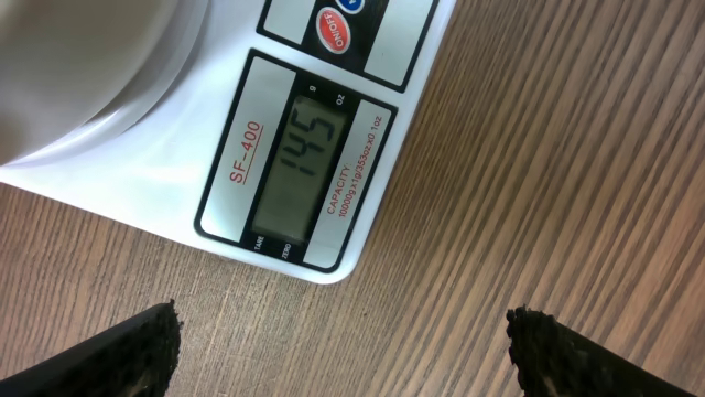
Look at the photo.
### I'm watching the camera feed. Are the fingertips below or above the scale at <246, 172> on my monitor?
below

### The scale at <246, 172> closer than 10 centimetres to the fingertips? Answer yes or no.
yes

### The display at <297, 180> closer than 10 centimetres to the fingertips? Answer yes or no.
yes

